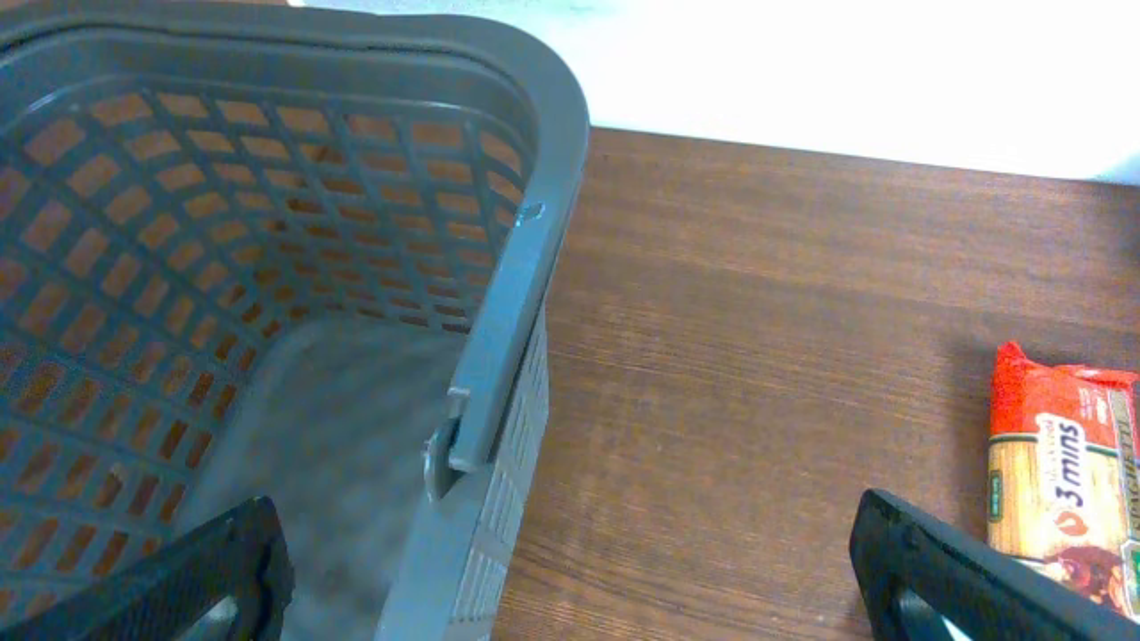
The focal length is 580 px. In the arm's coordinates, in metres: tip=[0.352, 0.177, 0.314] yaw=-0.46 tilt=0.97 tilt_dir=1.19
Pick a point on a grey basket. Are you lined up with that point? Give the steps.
Grey basket: pixel (291, 171)
Spot straight below the gripper: (622, 616)
Offset right in the image ≈ -0.178 m
Offset up in the image ≈ 0.221 m
Image right, in the arm's axes = (cos(yaw), sin(yaw)) = (cos(-0.46), sin(-0.46)) = (0.896, -0.444)
Image up, in the arm's axes = (-sin(yaw), cos(yaw)) = (0.444, 0.896)
Move = offset right · image right + offset up · image up = -0.178 · (0.896, -0.444) + 0.221 · (0.444, 0.896) = (-0.061, 0.277) m
Target = tip + move = (0.352, 0.177) + (-0.061, 0.277) = (0.291, 0.454) m
Distance to move = √((-0.061)² + 0.277²) = 0.284 m
Lined up (within 0.02 m)? 0.284 ≥ 0.02, so no
